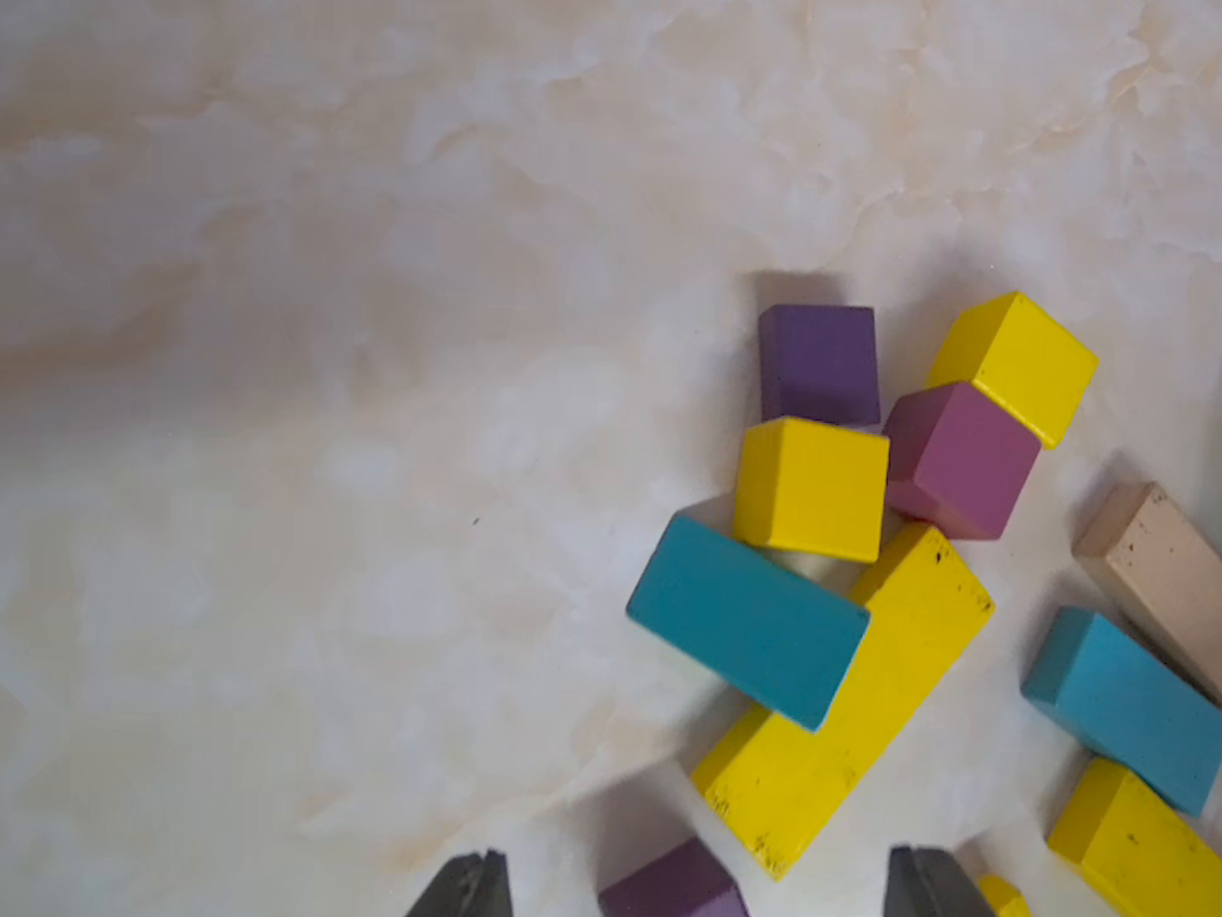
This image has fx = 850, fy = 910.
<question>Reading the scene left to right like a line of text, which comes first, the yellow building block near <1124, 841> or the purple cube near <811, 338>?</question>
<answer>The purple cube</answer>
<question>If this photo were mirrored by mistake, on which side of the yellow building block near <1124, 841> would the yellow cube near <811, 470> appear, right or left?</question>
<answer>Right</answer>
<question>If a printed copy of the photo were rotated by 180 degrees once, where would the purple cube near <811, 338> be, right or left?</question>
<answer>Left</answer>
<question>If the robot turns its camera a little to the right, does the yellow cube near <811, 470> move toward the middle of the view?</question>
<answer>Yes</answer>
